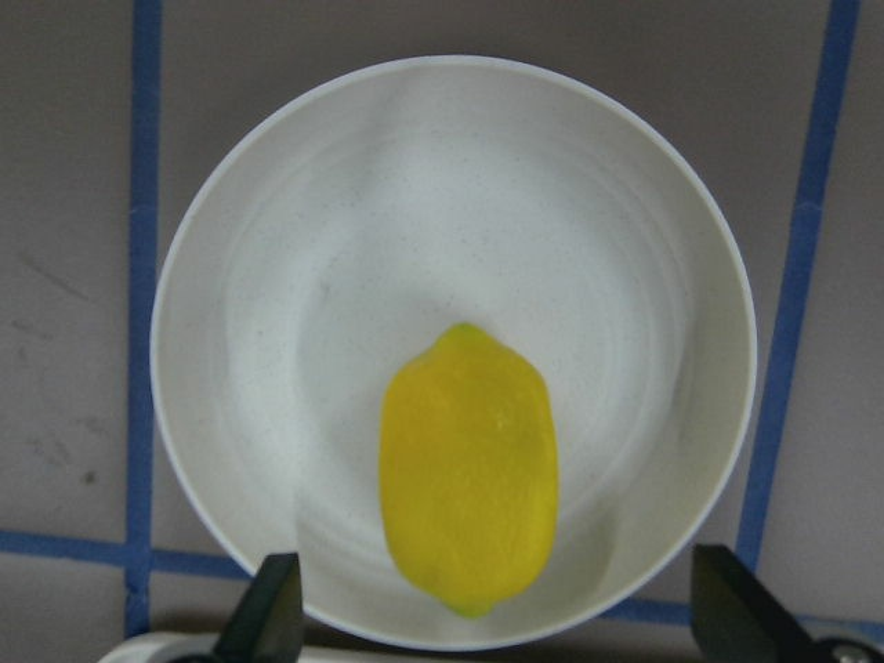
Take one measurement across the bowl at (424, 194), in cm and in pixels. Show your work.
Physical span ≈ 19.6 cm
Edges: (152, 353), (754, 353)
Span in the image = 754 - 152 = 602 px
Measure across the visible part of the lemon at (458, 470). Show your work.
Physical span ≈ 5.3 cm
Edges: (379, 470), (557, 470)
Span in the image = 557 - 379 = 178 px
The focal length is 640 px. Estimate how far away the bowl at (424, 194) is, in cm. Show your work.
Depth = focal length * physical span / span in the image = 640 * 19.6 / 602 = 20.8 cm
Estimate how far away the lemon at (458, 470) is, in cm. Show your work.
Depth = focal length * physical span / span in the image = 640 * 5.3 / 178 = 19.1 cm
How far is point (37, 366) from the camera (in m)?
0.241
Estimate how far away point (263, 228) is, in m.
0.219
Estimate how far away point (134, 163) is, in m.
0.226
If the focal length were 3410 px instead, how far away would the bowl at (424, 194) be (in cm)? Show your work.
Depth = focal length * physical span / span in the image = 3410 * 19.6 / 602 = 111.0 cm
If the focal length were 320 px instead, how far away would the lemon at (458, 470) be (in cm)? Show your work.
Depth = focal length * physical span / span in the image = 320 * 5.3 / 178 = 9.5 cm
